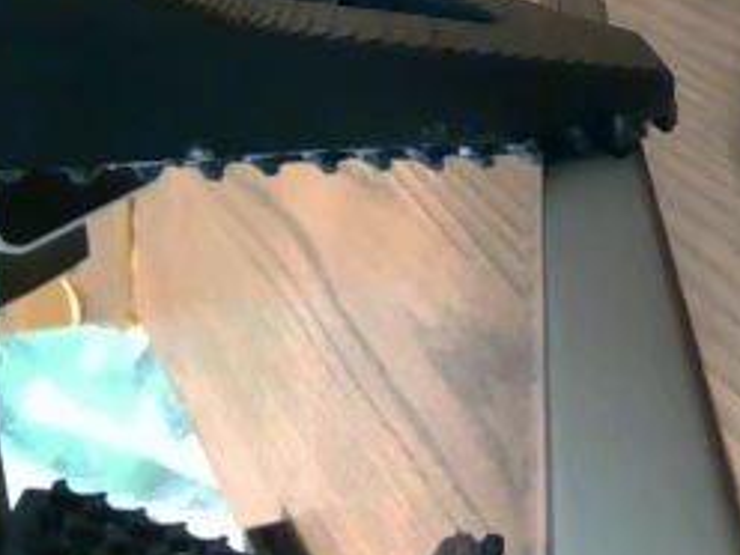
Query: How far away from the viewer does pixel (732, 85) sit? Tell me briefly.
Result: The estimated depth of pixel (732, 85) from the camera is 194 millimetres.
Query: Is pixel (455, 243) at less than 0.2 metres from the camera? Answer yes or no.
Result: no
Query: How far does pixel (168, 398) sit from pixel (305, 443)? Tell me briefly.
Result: Measured point to point, pixel (305, 443) and pixel (168, 398) are 458 millimetres apart.
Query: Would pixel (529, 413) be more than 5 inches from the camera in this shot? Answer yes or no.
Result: yes
